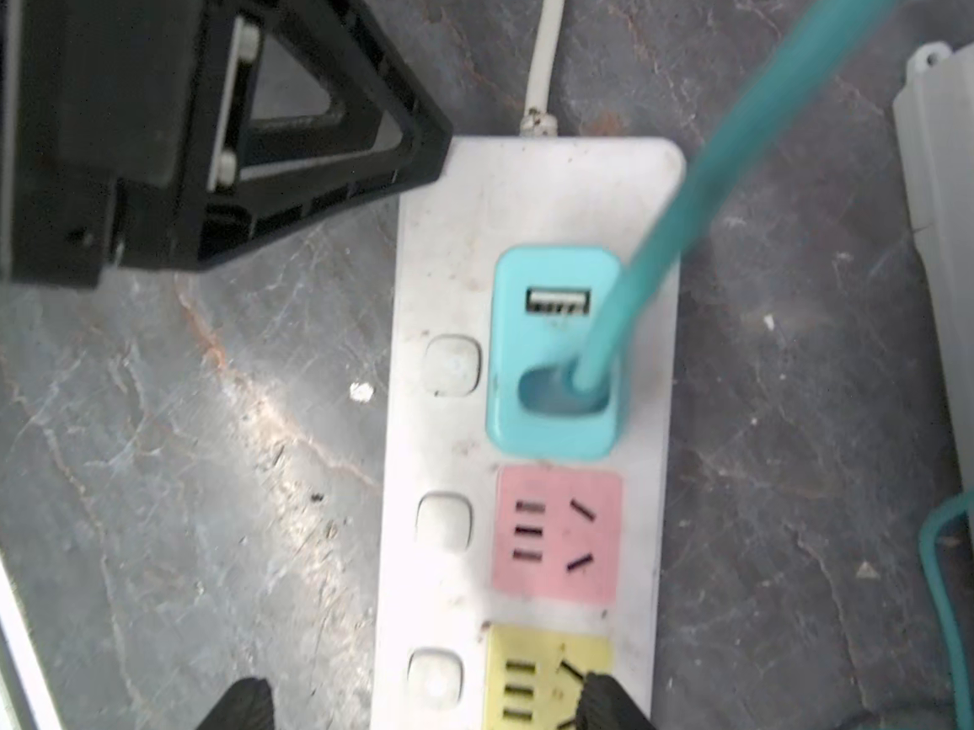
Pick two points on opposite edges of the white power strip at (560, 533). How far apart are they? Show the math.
True size ~ 7.7 cm
Endpoints: (382, 523), (661, 539)
Apparent size = sqrt((661 - 382)**2 + (539 - 523)**2) = 279 px
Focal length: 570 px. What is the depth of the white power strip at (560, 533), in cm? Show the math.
Distance = focal length * true size / apparent size = 570 * 7.7 / 279 = 15.7 cm
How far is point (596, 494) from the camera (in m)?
0.155
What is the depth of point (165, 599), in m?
0.205
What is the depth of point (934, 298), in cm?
16.4
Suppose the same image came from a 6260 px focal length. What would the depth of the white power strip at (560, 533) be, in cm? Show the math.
Distance = focal length * true size / apparent size = 6260 * 7.7 / 279 = 172.8 cm
